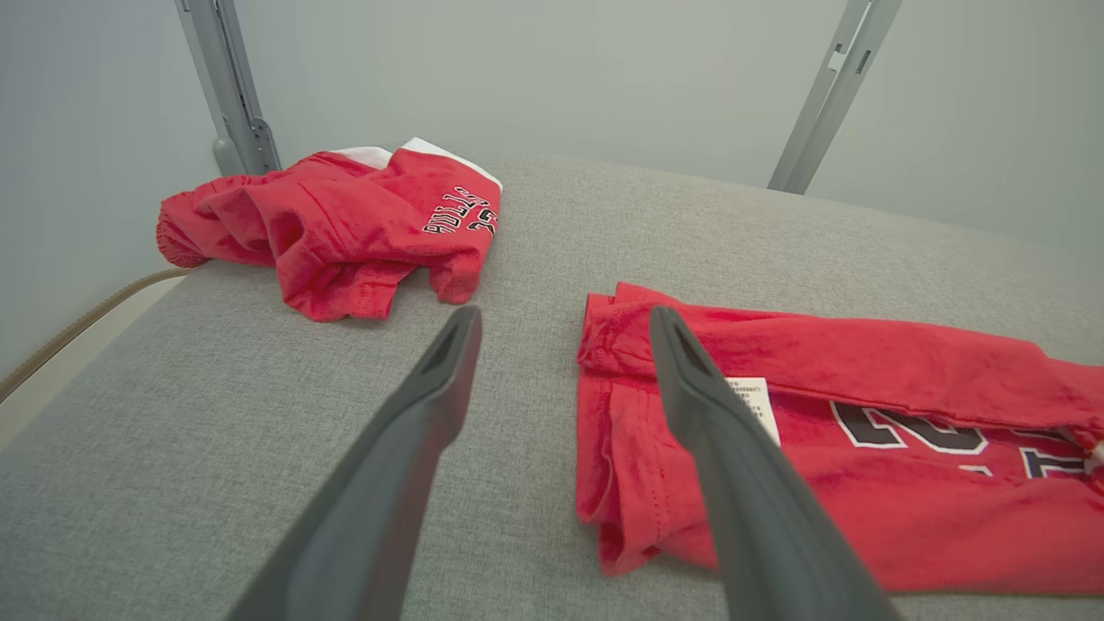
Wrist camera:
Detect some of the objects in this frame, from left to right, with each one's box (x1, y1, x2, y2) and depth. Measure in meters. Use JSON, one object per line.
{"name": "red jersey", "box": [157, 139, 501, 321], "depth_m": 0.231}
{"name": "red jersey", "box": [576, 284, 1104, 593], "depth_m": 0.205}

